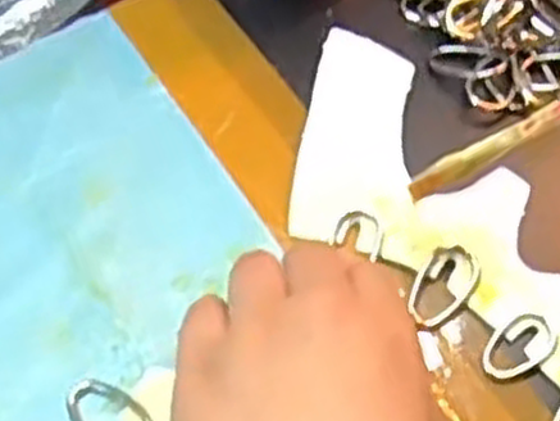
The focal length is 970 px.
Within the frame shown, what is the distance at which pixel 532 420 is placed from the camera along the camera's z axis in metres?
0.323

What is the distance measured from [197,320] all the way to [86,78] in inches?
5.93

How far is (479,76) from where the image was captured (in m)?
0.387

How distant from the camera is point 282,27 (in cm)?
41.1

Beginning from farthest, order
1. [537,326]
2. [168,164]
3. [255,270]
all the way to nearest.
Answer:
[168,164], [537,326], [255,270]

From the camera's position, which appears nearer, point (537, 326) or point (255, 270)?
point (255, 270)

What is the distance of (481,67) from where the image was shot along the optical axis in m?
0.390

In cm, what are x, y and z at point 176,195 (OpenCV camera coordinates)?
(-3.9, -0.6, 37.3)

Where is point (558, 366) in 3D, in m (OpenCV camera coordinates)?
(0.096, 0.054, 0.329)

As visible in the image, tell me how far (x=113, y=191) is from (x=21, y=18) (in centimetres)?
9.7

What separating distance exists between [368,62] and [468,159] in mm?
96

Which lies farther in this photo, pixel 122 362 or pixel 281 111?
pixel 281 111

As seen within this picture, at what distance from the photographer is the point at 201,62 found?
0.404 meters

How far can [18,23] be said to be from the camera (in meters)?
0.419

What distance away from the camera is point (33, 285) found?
1.173 ft

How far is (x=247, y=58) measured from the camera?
40.4cm

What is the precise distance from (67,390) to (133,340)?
0.026 metres

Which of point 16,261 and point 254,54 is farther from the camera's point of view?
point 254,54

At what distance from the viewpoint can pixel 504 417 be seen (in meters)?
0.324

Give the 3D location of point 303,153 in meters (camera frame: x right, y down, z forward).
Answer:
(0.009, -0.022, 0.377)

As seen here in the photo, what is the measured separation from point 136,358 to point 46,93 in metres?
0.125

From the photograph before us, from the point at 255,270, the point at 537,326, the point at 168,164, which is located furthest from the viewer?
the point at 168,164

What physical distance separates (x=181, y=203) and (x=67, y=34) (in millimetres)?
98
